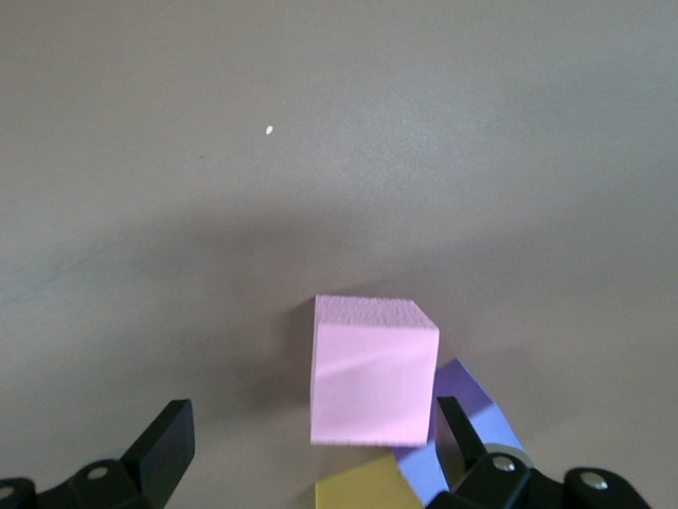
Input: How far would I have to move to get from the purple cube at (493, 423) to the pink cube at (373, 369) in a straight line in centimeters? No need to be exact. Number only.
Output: 7
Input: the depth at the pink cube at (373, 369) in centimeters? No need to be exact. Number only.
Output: 20
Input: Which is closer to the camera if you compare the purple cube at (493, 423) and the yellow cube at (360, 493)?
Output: purple cube
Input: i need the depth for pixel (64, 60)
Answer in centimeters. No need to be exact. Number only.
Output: 22
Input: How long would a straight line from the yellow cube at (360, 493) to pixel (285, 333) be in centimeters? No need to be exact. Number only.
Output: 11
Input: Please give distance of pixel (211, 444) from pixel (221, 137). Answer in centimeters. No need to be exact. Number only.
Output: 19
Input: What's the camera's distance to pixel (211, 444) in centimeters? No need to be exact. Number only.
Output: 26
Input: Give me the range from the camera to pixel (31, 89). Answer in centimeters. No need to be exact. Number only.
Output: 23
